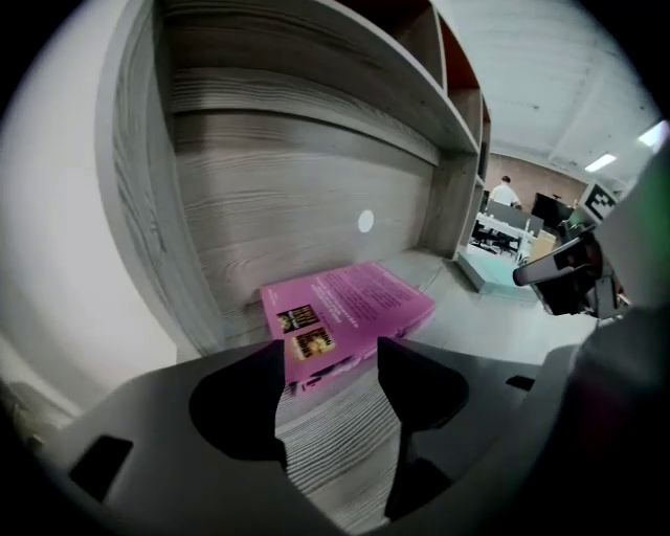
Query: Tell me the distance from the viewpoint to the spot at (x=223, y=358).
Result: Depth: 56 millimetres.
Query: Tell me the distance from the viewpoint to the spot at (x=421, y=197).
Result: Depth: 424 millimetres.
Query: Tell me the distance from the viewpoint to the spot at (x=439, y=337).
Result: Depth: 204 millimetres.
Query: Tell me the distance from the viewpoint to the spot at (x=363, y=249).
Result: Depth: 361 millimetres.
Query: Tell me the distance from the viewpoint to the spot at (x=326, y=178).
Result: Depth: 231 millimetres.
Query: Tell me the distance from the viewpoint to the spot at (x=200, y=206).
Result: Depth: 148 millimetres.
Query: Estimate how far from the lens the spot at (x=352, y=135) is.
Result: 217 millimetres.
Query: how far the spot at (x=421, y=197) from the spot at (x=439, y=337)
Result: It's about 402 millimetres.
